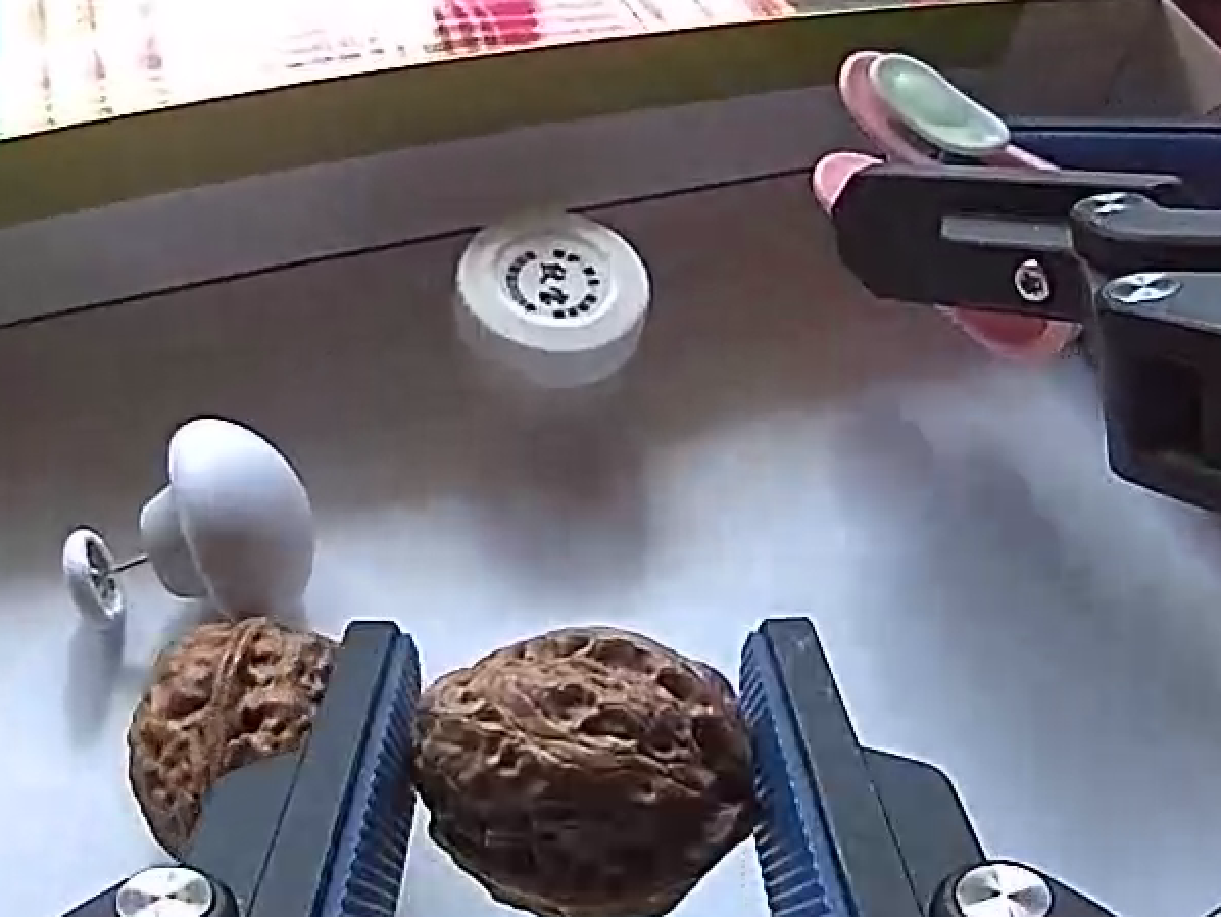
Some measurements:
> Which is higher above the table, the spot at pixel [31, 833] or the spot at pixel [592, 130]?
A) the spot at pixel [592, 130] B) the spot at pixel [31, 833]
A) the spot at pixel [592, 130]
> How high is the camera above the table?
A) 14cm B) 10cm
A) 14cm
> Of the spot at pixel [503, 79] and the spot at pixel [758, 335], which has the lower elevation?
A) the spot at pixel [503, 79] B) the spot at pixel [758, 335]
B) the spot at pixel [758, 335]
